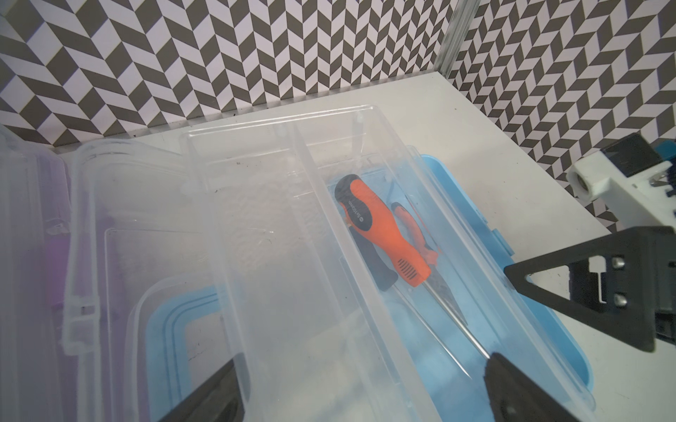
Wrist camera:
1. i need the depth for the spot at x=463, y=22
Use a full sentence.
The spot at x=463, y=22 lies at roughly 21.4 inches from the camera.
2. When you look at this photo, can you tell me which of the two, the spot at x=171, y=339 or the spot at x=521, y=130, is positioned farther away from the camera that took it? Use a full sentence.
Given the spot at x=171, y=339 and the spot at x=521, y=130, the farther one from the lens is the spot at x=521, y=130.
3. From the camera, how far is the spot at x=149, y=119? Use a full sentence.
Looking through the camera, the spot at x=149, y=119 is about 13.9 inches away.
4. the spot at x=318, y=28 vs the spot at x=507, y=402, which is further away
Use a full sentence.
Measured from the camera, the farther of the spot at x=318, y=28 and the spot at x=507, y=402 is the spot at x=318, y=28.
